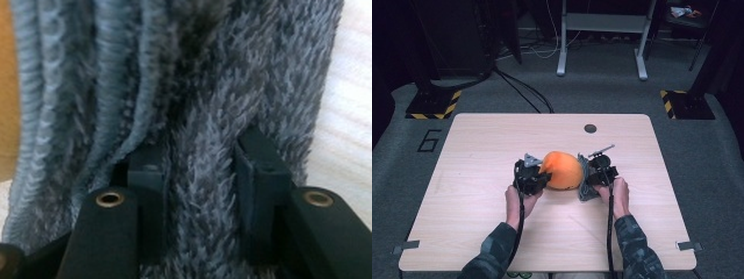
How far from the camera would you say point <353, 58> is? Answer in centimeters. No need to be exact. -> 13 centimetres
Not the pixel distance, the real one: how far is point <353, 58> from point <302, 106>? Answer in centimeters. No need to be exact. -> 5 centimetres
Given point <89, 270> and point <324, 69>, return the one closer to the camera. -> Point <89, 270>
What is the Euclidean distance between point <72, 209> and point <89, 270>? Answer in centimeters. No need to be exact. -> 5 centimetres
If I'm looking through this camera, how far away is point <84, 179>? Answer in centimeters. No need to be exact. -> 9 centimetres
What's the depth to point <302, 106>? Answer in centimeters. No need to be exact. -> 10 centimetres
